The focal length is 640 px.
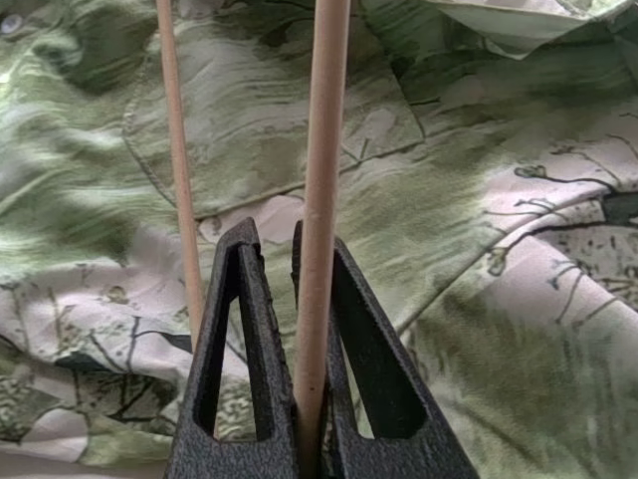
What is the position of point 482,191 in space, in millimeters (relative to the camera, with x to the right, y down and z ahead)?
(55, -16, 229)

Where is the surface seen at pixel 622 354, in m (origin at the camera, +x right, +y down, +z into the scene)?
(0.083, 0.032, 0.189)

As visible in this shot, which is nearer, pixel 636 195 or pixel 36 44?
pixel 636 195

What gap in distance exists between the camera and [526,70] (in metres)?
0.253

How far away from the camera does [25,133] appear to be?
0.276 m

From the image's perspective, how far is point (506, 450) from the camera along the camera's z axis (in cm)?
20.4

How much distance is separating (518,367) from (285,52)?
0.555 ft

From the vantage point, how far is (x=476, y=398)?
20.8 centimetres

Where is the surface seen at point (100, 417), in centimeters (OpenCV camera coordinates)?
(-7.9, 6.4, 21.8)

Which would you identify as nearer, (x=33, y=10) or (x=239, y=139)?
(x=239, y=139)

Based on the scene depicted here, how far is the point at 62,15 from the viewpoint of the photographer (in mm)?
311

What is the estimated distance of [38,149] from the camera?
0.895 ft

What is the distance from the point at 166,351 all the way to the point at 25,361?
5.8 cm

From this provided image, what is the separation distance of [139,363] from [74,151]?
0.116 m

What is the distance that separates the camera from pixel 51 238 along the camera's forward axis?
25.6 cm

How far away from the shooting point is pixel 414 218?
0.232 metres

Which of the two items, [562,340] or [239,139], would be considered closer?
[562,340]

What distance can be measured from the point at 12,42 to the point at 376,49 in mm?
191

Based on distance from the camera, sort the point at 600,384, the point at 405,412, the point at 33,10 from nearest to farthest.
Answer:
the point at 405,412, the point at 600,384, the point at 33,10

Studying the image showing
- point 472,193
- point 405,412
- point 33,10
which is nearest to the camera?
point 405,412

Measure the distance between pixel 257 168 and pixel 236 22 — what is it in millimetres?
86

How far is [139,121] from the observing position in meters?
0.285

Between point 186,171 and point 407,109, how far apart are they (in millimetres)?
92
